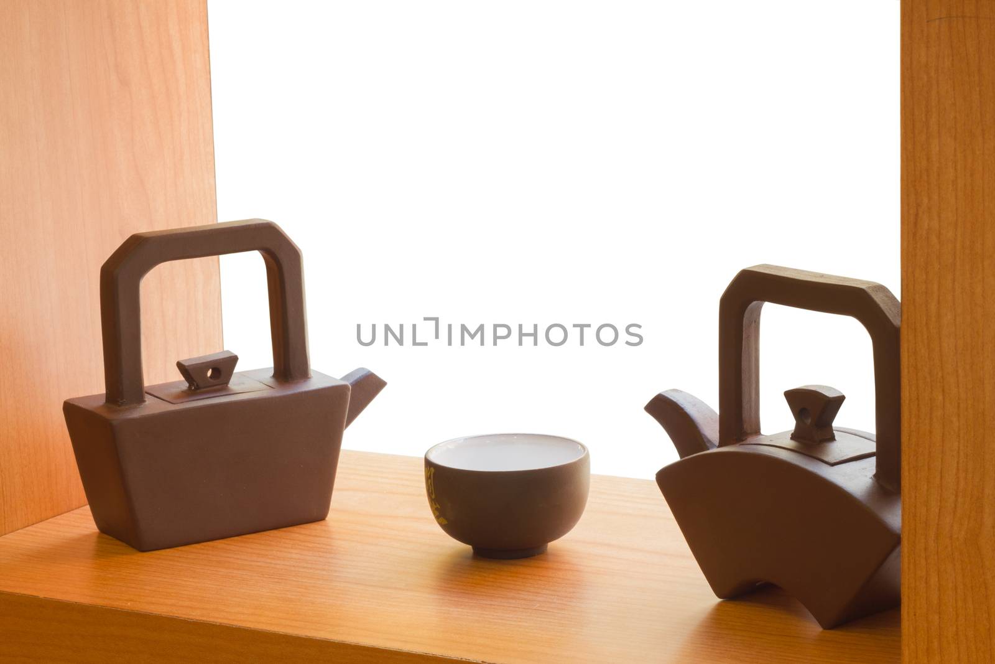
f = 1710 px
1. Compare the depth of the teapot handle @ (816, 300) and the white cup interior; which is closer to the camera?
the teapot handle
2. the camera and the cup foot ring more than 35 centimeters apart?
yes
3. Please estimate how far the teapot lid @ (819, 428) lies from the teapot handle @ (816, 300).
5.4 centimeters
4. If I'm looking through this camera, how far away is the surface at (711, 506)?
70.2 centimeters
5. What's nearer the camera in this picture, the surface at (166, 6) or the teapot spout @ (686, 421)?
the teapot spout @ (686, 421)
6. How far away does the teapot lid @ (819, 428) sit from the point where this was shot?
68.5 centimeters
